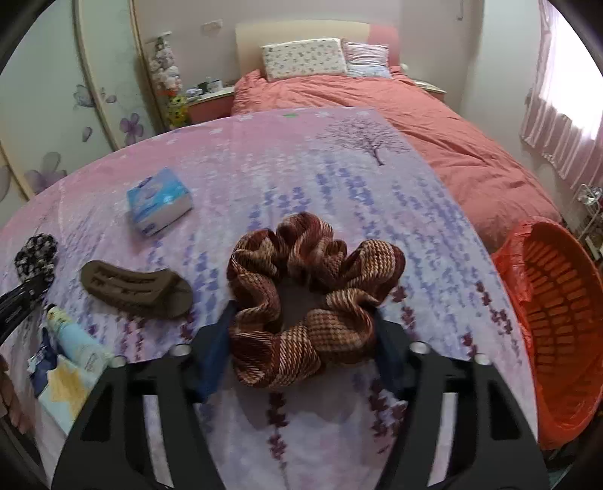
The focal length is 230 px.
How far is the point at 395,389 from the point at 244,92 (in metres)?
1.669

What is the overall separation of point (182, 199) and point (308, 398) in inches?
6.69

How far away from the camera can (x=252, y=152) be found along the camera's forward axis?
23.8cm

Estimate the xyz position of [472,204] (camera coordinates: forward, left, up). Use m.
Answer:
(0.534, -0.495, 0.119)

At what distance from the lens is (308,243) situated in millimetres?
116

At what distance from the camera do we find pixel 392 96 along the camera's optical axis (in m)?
1.207

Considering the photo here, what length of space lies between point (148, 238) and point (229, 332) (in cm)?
13.2

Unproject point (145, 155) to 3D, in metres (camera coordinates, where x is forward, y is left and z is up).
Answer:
(0.272, 0.235, 0.135)

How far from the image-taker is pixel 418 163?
0.218 metres

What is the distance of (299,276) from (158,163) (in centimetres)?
26.1

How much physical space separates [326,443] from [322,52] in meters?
2.136

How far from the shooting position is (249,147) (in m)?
0.245

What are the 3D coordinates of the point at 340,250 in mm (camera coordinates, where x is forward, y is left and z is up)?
(117, -20, -3)

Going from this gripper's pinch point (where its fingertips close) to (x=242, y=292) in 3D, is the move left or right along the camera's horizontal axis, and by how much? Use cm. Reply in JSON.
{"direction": "left", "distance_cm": 2.9}

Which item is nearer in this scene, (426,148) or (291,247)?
(291,247)

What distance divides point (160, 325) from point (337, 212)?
5.83 inches

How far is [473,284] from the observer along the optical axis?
4.99 inches

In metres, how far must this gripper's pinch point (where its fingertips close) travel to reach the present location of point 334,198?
0.094

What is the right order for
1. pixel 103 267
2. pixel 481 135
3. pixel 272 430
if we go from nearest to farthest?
pixel 272 430, pixel 103 267, pixel 481 135

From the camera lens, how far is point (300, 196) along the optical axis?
0.609ft

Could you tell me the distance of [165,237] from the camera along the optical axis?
16.5 centimetres

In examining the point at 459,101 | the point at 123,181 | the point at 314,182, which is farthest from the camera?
the point at 459,101

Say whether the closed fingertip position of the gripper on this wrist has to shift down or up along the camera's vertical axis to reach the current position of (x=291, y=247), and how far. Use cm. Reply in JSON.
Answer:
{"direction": "up", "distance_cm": 3.6}

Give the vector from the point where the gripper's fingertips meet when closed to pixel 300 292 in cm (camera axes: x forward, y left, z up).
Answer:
(0.2, 0.2, 0.9)

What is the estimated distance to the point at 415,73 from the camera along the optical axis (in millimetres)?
1759

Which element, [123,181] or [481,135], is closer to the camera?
[123,181]

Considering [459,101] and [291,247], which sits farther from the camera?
[459,101]
